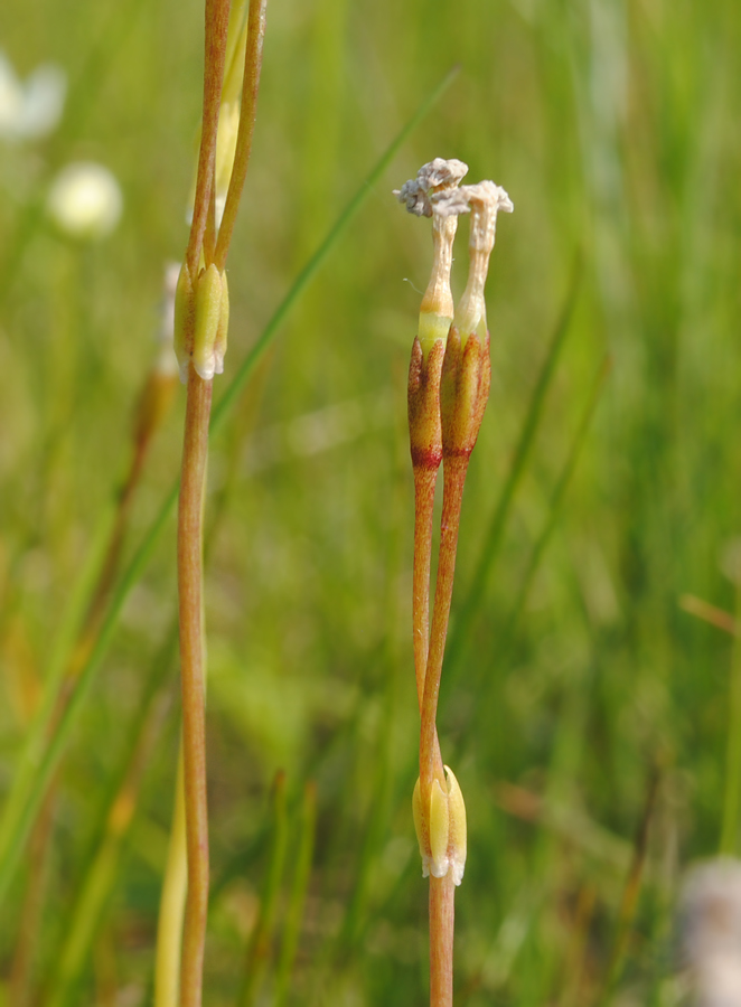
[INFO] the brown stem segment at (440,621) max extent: 25mm
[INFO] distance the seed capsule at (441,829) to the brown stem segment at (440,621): 17mm
